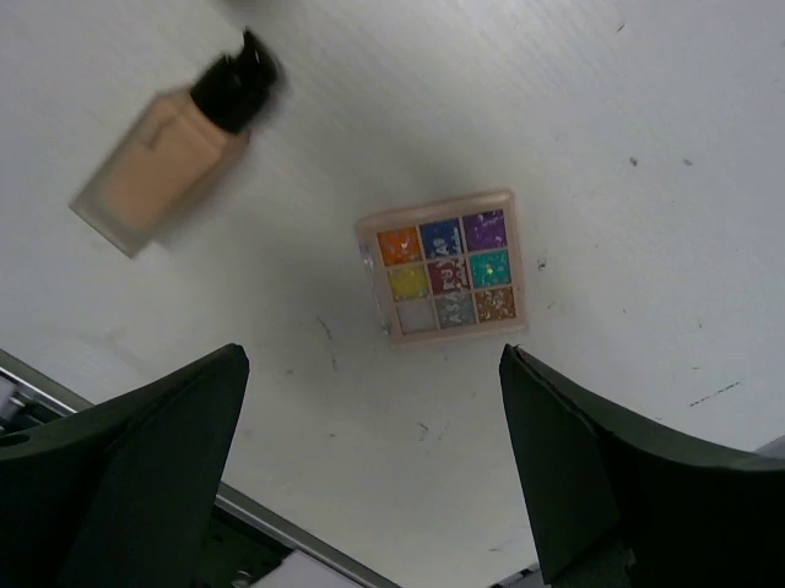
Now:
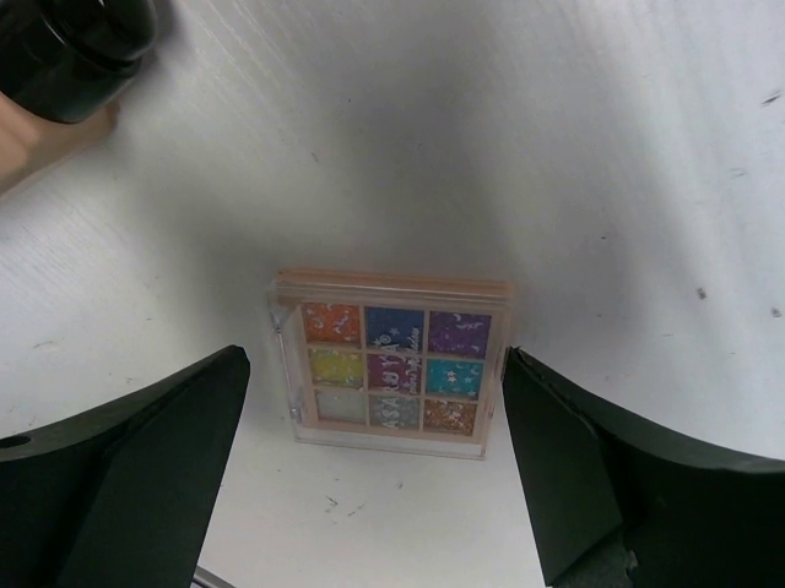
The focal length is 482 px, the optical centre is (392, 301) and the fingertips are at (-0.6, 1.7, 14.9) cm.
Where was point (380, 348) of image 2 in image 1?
[435, 257]
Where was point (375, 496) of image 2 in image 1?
[456, 411]
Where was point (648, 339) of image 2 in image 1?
[613, 207]
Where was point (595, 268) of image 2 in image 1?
[559, 161]
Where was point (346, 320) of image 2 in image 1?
[408, 240]
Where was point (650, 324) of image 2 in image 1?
[610, 194]
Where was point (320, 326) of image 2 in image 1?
[392, 251]
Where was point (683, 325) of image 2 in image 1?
[632, 189]
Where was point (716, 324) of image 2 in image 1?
[652, 182]
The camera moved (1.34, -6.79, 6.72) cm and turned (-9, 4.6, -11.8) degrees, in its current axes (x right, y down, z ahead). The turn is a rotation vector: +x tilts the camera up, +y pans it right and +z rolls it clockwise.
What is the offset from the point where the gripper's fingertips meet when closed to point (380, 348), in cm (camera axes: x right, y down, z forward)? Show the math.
Match in image 1: (435, 257)
Lens distortion: small
Without the rotation = (435, 257) rotated by (9, -4.6, 11.8) degrees = (413, 186)
Disparity in y = 186 − 348 = -162 px
Pixels from centre = 186 − 301 = -115 px
Depth = (focal length × move down − pixels from centre × move ahead) / disparity = (482 × (-6.79) − (-115) × 6.72) / (-162) = (-3272.78 − (-772.8)) / (-162) = -2499.98 / (-162) = 15.4 cm
Right of the camera = (x − centre x) × depth / focal length = (380 − 392) × 15.4 / 482 = -0.4 cm
Down from the camera = (y − centre y) × depth / focal length = (348 − 301) × 15.4 / 482 = 1.5 cm
Offset = (right, down, depth) − fingertips = (-0.4, 1.5, 15.4) − (-0.6, 1.7, 14.9) = (0.2, -0.2, 0.5) cm
Between the fingers? yes
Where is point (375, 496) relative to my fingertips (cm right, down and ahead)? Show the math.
Match in image 1: (456, 411)
Lens distortion: small
Without the rotation = (456, 411) rotated by (9, -4.6, 11.8) degrees = (401, 340)
Disparity in y = 340 − 496 = -156 px
Pixels from centre = 340 − 301 = 39 px
Depth = (focal length × move down − pixels from centre × move ahead) / disparity = (482 × (-6.79) − 39 × 6.72) / (-156) = (-3272.78 − 262.08) / (-156) = -3534.86 / (-156) = 22.7 cm
Right of the camera = (x − centre x) × depth / focal length = (375 − 392) × 22.7 / 482 = -0.8 cm
Down from the camera = (y − centre y) × depth / focal length = (496 − 301) × 22.7 / 482 = 9.2 cm
Offset = (right, down, depth) − fingertips = (-0.8, 9.2, 22.7) − (-0.6, 1.7, 14.9) = (-0.2, 7.5, 7.8) cm
Between the fingers? no
